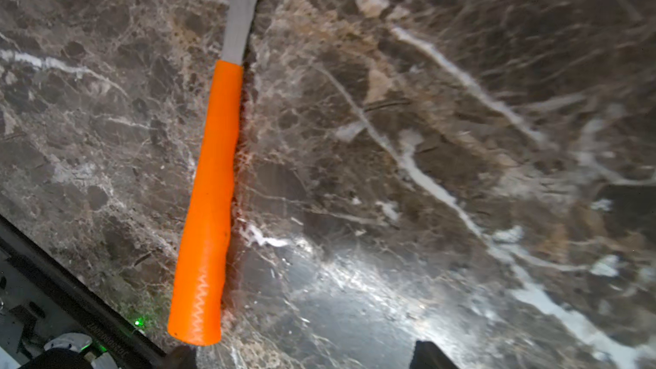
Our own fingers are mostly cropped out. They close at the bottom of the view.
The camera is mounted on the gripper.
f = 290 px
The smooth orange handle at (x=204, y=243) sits 0.084 meters from the gripper's fingertips.
